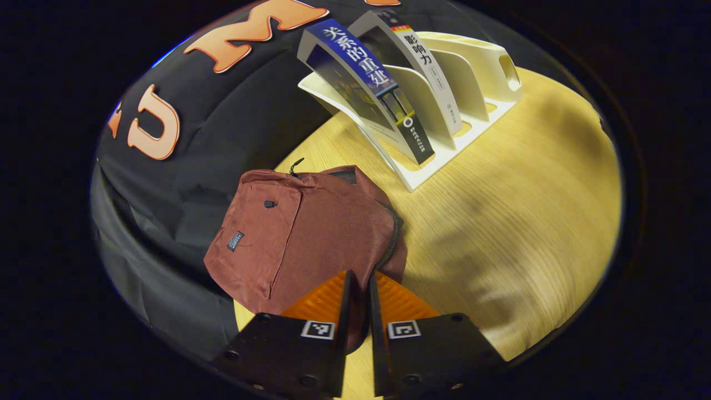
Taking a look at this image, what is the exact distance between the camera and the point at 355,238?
18.6cm

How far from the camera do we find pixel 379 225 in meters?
0.17

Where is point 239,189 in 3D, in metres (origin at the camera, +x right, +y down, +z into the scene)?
(-0.291, -0.043, 0.381)

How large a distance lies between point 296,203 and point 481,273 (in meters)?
0.27

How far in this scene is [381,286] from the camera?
0.11 metres

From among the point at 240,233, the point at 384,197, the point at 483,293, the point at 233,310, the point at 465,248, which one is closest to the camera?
the point at 483,293

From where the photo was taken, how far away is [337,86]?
211 millimetres

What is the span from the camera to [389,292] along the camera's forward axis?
0.10 meters

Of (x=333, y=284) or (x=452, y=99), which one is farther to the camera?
(x=452, y=99)

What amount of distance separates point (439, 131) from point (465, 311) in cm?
24.4

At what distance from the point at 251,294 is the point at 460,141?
1.446 ft

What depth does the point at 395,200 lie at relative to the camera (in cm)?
24.0

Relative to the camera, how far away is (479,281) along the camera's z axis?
0.13 m

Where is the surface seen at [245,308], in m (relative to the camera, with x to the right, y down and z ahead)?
(-0.269, 0.290, 0.303)

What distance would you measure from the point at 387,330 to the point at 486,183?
0.20 m

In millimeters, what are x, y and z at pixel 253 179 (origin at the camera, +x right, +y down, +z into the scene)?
(-238, -67, 364)

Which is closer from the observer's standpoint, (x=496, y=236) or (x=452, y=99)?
(x=496, y=236)

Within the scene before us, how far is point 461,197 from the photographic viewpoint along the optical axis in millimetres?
182

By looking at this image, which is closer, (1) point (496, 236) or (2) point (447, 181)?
(1) point (496, 236)

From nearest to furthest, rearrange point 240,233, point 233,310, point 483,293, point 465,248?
point 483,293 < point 465,248 < point 240,233 < point 233,310

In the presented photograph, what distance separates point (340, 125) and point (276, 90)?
0.25 meters

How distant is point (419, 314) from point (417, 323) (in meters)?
0.02

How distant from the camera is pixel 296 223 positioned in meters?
0.26
